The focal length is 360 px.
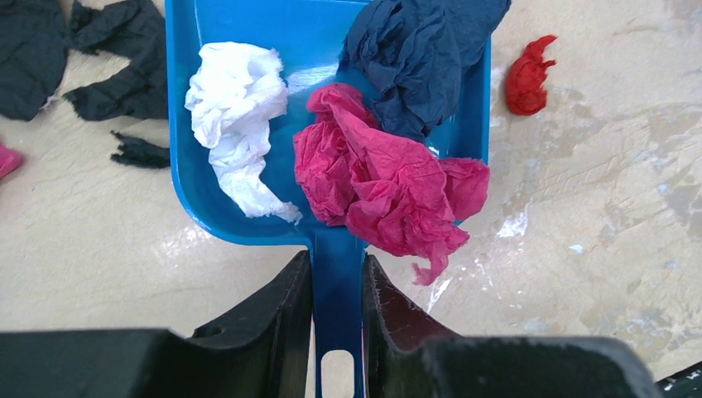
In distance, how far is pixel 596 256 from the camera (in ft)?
0.799

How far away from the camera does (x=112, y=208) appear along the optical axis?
22.3 cm

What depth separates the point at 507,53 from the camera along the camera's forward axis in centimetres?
24.1

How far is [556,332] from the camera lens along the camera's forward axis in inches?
9.49

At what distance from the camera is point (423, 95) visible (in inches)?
4.51

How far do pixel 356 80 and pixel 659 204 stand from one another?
24.4 cm

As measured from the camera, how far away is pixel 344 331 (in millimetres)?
129

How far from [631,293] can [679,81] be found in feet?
0.503

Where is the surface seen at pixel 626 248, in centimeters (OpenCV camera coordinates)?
(18.8, 3.2, 24.5)

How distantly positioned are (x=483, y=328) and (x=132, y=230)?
238 mm

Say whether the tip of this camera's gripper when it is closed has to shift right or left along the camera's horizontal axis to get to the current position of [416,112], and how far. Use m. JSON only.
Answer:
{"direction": "right", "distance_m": 0.027}

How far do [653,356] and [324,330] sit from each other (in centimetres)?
25.6

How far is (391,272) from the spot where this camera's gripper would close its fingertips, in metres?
0.094

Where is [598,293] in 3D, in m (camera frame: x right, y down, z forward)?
(0.167, 0.063, 0.243)

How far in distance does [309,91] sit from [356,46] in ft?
0.091

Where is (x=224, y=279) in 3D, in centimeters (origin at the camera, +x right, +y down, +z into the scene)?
(-8.4, 4.9, 22.7)

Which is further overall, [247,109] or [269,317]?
[247,109]

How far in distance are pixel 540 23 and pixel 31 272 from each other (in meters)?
0.370

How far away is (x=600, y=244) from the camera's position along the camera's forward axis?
0.799ft

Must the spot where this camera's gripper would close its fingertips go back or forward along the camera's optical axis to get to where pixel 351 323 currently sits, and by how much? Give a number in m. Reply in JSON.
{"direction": "back", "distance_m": 0.019}

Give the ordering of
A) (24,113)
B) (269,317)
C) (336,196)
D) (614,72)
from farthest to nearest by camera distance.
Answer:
(614,72) > (24,113) > (336,196) > (269,317)

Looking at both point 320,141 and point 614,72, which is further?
point 614,72

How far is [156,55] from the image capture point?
0.207m

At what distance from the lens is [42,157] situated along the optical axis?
0.221 m

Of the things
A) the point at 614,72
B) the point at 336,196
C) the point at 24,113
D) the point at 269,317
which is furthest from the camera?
the point at 614,72

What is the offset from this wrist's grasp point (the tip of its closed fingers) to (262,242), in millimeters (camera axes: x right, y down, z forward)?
(-26, -10, -21)

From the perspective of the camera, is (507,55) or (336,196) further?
(507,55)
